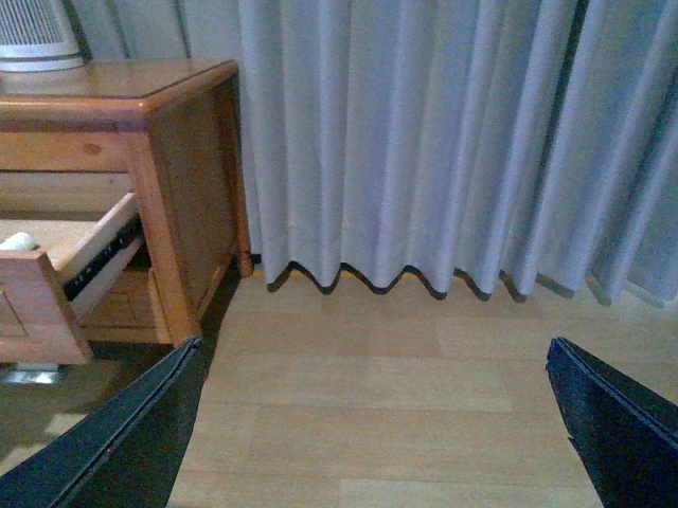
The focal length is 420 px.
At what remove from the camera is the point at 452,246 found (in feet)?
3.053

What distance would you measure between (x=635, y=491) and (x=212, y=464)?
68.4 centimetres

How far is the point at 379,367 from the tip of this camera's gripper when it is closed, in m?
0.756

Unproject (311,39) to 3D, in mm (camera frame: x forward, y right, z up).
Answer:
(772, -50, 404)

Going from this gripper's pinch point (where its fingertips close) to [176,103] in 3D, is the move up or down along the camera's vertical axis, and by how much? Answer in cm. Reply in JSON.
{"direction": "up", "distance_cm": 22.6}

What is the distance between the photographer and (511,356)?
2.815 feet

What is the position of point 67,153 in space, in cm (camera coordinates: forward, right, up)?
(54.5, -35.4, 13.7)

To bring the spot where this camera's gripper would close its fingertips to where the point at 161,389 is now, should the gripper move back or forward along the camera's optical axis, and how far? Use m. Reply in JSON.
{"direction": "back", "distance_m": 0.021}

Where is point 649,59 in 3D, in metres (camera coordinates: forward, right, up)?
(0.719, 0.534, 0.343)

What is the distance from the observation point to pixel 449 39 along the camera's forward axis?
752mm

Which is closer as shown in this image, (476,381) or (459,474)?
(459,474)

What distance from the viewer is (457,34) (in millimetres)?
740

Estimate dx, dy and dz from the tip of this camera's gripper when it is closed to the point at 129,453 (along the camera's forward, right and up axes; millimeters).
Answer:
(-30, -43, -10)

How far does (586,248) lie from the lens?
3.015ft

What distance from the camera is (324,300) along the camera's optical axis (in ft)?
3.333

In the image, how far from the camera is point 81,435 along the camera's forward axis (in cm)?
6.8

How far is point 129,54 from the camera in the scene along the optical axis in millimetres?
826

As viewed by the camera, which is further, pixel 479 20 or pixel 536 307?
pixel 536 307

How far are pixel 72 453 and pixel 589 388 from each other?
94 millimetres

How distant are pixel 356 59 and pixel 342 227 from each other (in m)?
0.346

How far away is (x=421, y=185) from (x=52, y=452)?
0.879 meters

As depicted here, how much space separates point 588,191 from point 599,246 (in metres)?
0.160

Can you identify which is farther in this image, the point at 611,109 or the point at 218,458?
the point at 611,109

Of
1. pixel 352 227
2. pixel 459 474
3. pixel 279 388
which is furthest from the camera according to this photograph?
pixel 352 227

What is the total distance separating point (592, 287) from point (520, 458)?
1.940 feet

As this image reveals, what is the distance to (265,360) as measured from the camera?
2.766 ft

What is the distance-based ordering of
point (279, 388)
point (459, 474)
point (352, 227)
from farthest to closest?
1. point (352, 227)
2. point (279, 388)
3. point (459, 474)
